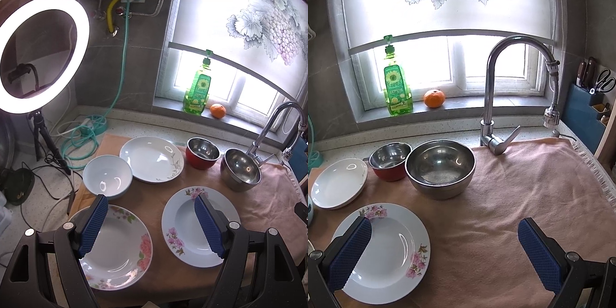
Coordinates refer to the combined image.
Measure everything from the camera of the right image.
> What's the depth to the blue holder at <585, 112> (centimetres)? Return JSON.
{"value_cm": 51.6}
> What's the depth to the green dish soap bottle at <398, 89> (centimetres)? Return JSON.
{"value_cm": 51.6}
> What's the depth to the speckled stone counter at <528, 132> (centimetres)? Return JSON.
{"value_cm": 63.5}
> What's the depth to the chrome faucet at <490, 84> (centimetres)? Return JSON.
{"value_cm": 40.3}
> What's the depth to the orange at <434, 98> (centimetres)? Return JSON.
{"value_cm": 57.5}
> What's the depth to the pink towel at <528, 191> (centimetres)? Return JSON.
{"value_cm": 37.5}
